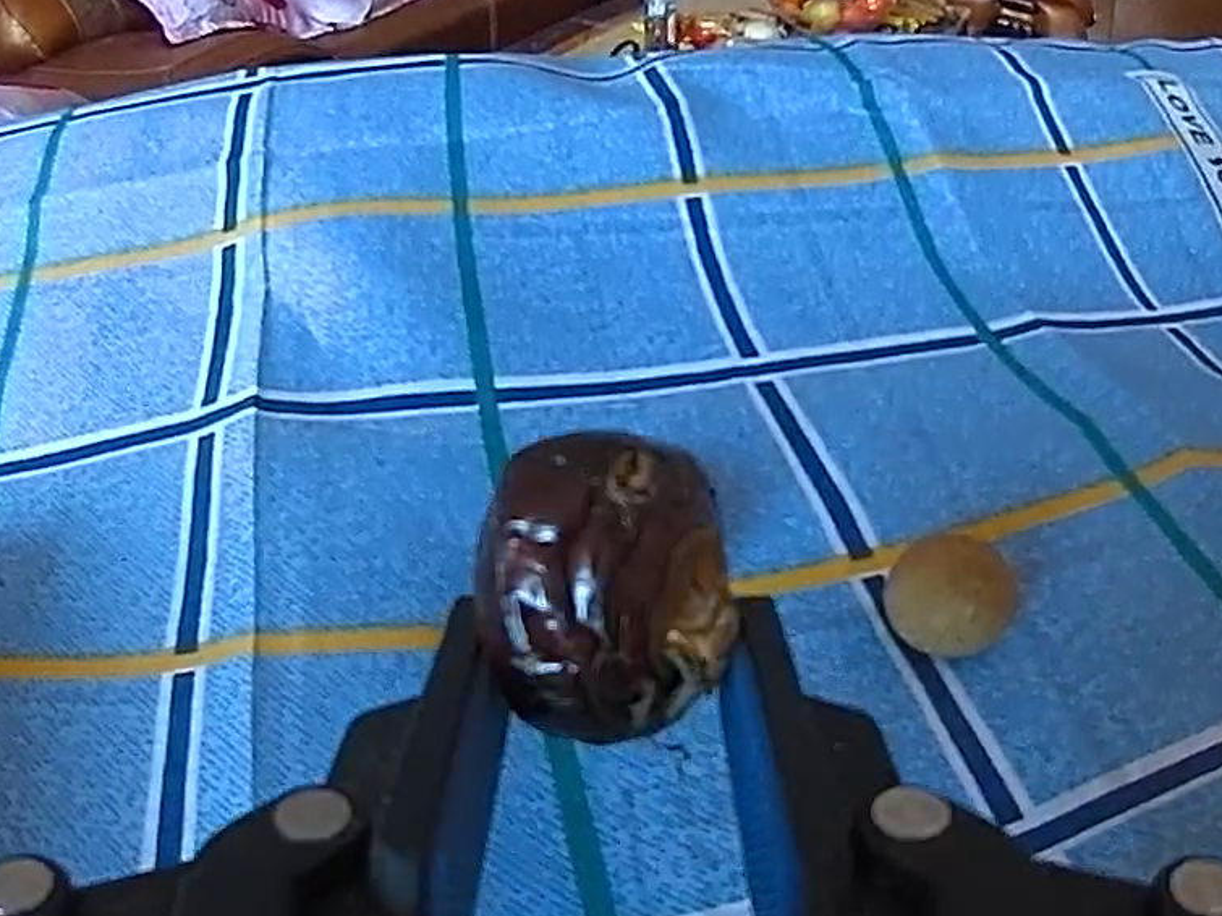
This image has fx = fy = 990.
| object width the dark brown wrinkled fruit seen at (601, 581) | 2.8 centimetres |
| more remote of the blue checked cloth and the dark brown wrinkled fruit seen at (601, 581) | The blue checked cloth |
